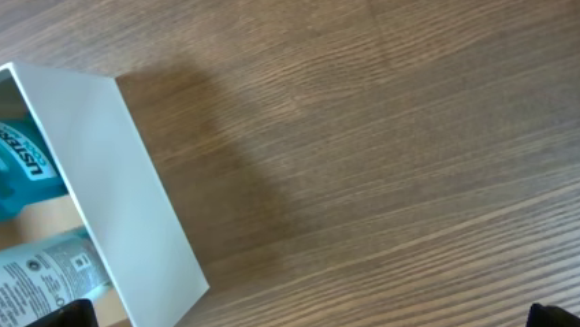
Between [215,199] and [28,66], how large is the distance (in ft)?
0.502

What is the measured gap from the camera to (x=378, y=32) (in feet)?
1.053

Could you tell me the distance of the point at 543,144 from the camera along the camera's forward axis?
1.008 ft

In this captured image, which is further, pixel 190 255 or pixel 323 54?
pixel 190 255

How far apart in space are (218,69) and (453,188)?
0.199 m

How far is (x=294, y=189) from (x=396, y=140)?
0.085 metres

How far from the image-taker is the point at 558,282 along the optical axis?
0.314 m

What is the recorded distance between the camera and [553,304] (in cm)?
31.7

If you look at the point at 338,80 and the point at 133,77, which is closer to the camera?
the point at 338,80

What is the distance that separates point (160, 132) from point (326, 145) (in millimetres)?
131

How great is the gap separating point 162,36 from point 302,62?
0.112 meters

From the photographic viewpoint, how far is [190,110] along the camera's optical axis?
352 mm

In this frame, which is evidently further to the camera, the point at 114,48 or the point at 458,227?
the point at 114,48

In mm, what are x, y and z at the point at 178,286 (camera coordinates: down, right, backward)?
(87, -78, -322)

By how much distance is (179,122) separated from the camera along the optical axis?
13.95 inches

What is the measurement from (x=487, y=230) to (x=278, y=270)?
0.163 metres

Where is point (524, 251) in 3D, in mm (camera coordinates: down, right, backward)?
(65, 174, -317)

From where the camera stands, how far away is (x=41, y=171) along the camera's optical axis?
0.283 meters

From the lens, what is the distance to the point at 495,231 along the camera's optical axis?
0.319 meters

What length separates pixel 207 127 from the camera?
1.150 ft

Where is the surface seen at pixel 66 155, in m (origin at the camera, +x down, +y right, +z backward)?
(-0.005, -0.131, -0.270)
